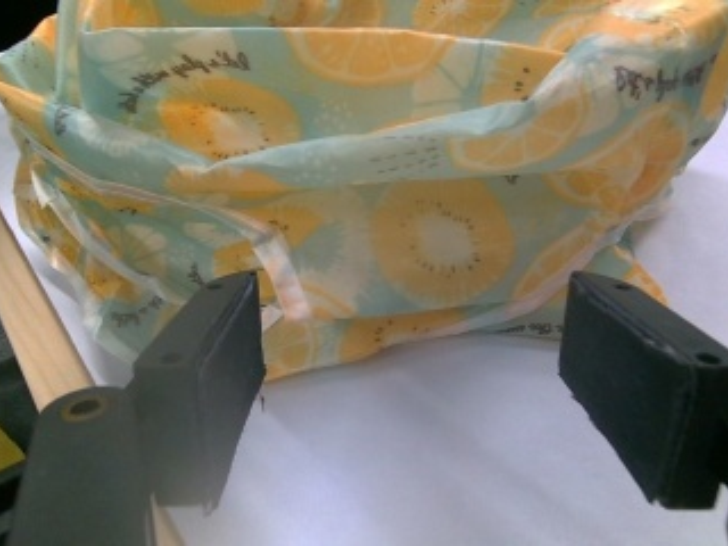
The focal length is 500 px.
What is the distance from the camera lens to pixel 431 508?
160mm

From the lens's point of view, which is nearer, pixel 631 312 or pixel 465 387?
pixel 631 312

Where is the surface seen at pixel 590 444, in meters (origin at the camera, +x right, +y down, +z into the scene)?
(0.076, 0.057, 0.164)

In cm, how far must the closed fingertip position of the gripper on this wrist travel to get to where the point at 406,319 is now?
7.2

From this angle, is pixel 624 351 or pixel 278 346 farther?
pixel 278 346

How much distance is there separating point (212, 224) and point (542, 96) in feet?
0.35

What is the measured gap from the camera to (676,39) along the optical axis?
0.12m

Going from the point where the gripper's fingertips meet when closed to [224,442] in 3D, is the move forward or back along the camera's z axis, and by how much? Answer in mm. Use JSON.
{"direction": "back", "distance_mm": 35}

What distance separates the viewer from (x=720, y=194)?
0.23 meters

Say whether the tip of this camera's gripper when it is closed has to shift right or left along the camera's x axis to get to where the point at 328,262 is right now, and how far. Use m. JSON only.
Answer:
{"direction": "left", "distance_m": 0.021}

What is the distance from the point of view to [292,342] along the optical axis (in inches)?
7.37

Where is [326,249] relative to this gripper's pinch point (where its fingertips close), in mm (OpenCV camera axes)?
(-21, -14, 43)

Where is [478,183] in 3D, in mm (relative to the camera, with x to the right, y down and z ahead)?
(37, -29, 158)

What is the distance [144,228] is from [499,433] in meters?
0.14

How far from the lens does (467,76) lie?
0.15 m

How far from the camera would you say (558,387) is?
0.18 m

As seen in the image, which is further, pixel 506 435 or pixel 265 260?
pixel 506 435

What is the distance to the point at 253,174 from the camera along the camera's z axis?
13.2cm

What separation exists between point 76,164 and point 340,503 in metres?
0.14

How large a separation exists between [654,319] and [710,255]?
16.4cm

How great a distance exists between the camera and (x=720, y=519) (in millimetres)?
140

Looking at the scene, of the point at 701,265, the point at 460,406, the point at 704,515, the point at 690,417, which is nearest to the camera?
the point at 690,417

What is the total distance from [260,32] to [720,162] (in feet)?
0.77

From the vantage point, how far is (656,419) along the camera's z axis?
7.4 cm

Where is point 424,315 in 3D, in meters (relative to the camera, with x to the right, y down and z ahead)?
(0.022, 0.015, 0.182)

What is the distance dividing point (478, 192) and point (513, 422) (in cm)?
8.2

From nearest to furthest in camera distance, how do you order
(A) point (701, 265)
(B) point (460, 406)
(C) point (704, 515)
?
(C) point (704, 515)
(B) point (460, 406)
(A) point (701, 265)
